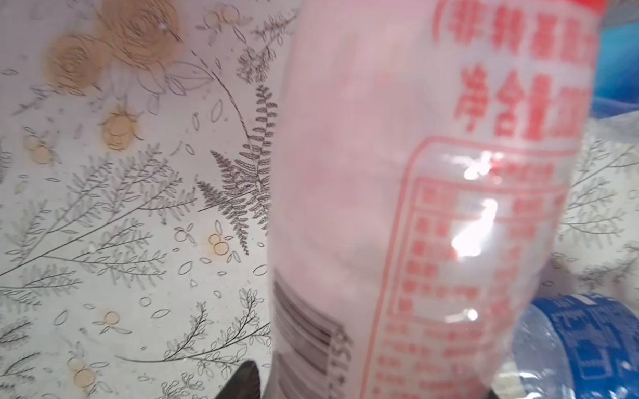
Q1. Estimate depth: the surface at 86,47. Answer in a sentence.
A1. The camera sees the surface at 86,47 at a depth of 20cm.

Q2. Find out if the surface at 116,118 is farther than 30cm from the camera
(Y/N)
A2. N

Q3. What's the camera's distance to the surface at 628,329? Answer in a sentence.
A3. As far as I can tell, the surface at 628,329 is 17cm from the camera.

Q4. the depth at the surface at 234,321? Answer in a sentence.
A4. Seen from the camera, the surface at 234,321 lies at a depth of 23cm.

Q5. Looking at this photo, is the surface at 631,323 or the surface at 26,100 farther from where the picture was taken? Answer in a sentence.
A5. Comparing how far the surface at 631,323 and the surface at 26,100 are from the camera, the farther is the surface at 26,100.

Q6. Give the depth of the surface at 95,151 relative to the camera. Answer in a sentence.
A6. The surface at 95,151 is at a depth of 21cm.

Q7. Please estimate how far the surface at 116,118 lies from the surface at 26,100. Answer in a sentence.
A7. Between the surface at 116,118 and the surface at 26,100, the distance is 5cm.

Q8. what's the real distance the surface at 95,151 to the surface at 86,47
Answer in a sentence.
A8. The estimated distance from the surface at 86,47 to the surface at 95,151 is 5cm.

